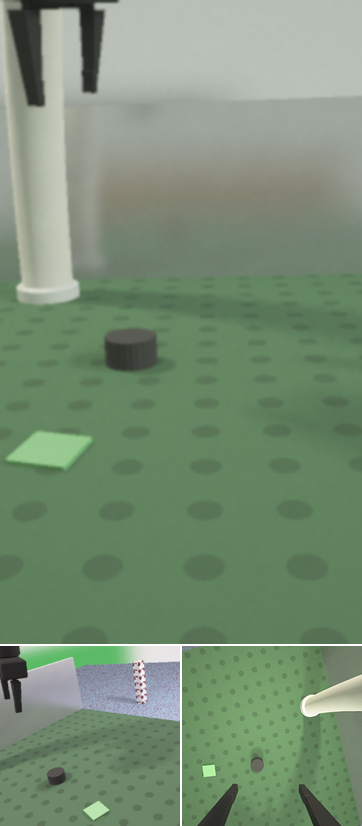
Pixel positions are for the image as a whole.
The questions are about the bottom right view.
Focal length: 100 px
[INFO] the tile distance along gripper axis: 0.215 metres
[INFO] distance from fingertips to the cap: 0.240 metres
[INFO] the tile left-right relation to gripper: Left
